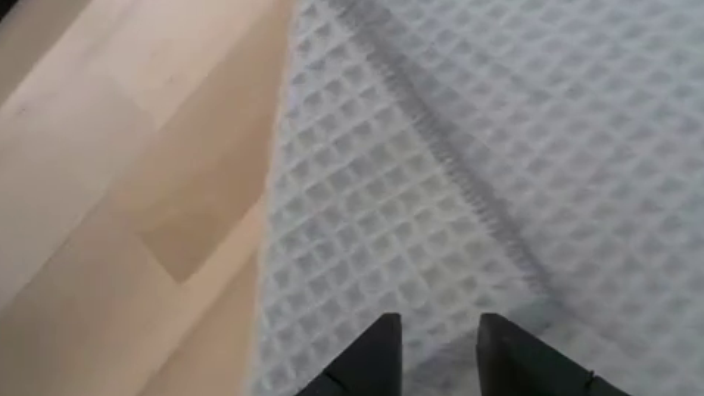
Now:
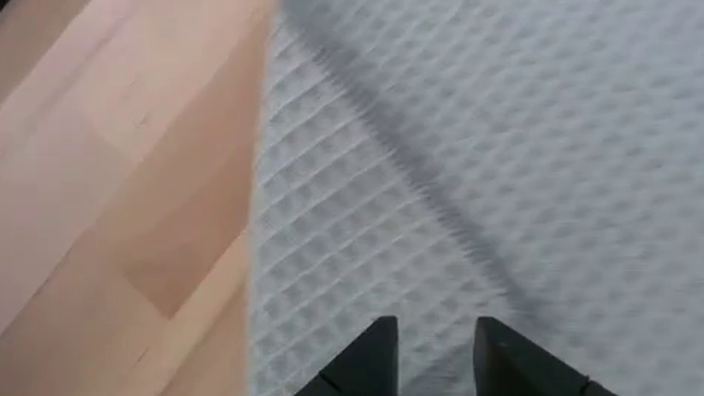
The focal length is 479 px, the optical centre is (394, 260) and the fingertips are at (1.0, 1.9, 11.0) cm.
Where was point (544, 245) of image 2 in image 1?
[578, 227]
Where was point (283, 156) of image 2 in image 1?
[303, 120]
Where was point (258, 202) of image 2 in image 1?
[276, 166]
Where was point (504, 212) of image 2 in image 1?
[536, 190]
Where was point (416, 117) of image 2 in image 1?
[448, 83]
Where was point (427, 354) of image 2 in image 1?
[440, 336]
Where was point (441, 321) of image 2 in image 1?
[457, 302]
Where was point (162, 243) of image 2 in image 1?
[181, 205]
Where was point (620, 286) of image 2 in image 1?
[662, 277]
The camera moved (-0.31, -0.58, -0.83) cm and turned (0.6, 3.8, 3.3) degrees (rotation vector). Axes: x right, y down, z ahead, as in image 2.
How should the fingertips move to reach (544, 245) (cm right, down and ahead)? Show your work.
In image 1: (578, 227)
Lens distortion: small
Without the rotation = (578, 227) rotated by (-0.6, -3.8, -3.3) degrees = (540, 223)
Shift in y = 223 - 245 = -22 px
Pixels from centre = 223 - 260 = -37 px
Depth = (focal length * move down - pixels from centre * move ahead) / shift = (479 * (-0.58) - (-37) * (-0.83)) / (-22) = (-277.82 - 30.71) / (-22) = -308.53 / (-22) = 14.0 cm
Right of the camera = (x - centre x) * depth / focal length = (544 - 394) * 14.0 / 479 = 4.4 cm
Down from the camera = (y - centre y) * depth / focal length = (245 - 260) * 14.0 / 479 = -0.4 cm
From the fingertips = (right, down, depth) - fingertips = (4.4, -0.4, 14.0) - (1.0, 1.9, 11.0) = (3.4, -2.3, 3.0) cm
Would closing now pinch that exact spot? no
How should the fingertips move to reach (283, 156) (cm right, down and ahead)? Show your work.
In image 1: (303, 120)
Lens distortion: small
Without the rotation = (303, 120) rotated by (-0.6, -3.8, -3.3) degrees = (262, 130)
Shift in y = 130 - 156 = -26 px
Pixels from centre = 130 - 260 = -130 px
Depth = (focal length * move down - pixels from centre * move ahead) / shift = (479 * (-0.58) - (-130) * (-0.83)) / (-26) = (-277.82 - 107.9) / (-26) = -385.72 / (-26) = 14.8 cm
Right of the camera = (x - centre x) * depth / focal length = (283 - 394) * 14.8 / 479 = -3.4 cm
Down from the camera = (y - centre y) * depth / focal length = (156 - 260) * 14.8 / 479 = -3.2 cm
From the fingertips = (right, down, depth) - fingertips = (-3.4, -3.2, 14.8) - (1.0, 1.9, 11.0) = (-4.4, -5.1, 3.8) cm
Would closing now pinch that exact spot? no
